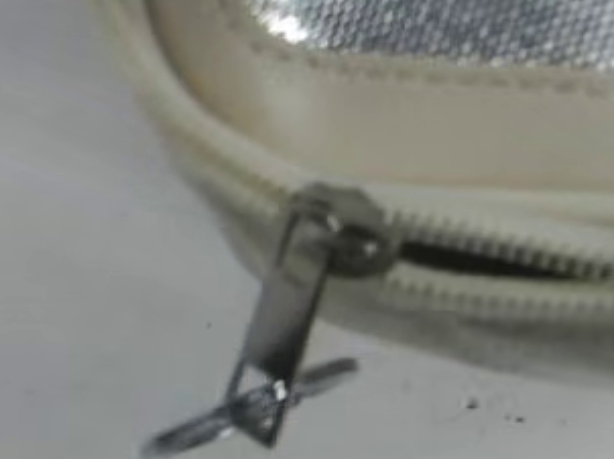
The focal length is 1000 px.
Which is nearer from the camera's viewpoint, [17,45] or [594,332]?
[594,332]

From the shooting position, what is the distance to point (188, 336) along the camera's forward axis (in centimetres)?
23.9

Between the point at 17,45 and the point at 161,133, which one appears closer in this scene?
the point at 161,133

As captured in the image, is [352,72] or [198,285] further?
[198,285]

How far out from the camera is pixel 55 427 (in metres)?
0.24

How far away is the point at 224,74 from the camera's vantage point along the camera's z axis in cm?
11.3

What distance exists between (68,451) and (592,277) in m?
0.17

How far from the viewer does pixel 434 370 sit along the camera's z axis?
0.23 metres

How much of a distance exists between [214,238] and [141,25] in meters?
0.13

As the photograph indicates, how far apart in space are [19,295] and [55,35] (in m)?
0.07

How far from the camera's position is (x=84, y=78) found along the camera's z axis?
0.25m

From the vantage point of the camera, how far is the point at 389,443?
23.0cm

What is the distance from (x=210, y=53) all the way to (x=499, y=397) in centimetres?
14.0

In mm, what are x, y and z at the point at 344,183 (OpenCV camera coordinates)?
(4, -5, 107)

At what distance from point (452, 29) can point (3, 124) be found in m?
0.17

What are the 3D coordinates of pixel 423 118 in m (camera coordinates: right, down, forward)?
(0.013, -0.012, 0.109)

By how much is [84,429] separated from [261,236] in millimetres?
142

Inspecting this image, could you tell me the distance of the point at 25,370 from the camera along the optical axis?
0.24 m

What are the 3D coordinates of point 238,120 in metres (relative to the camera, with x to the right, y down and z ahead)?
(-0.008, -0.012, 0.111)

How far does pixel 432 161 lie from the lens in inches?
4.25

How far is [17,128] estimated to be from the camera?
0.829 feet
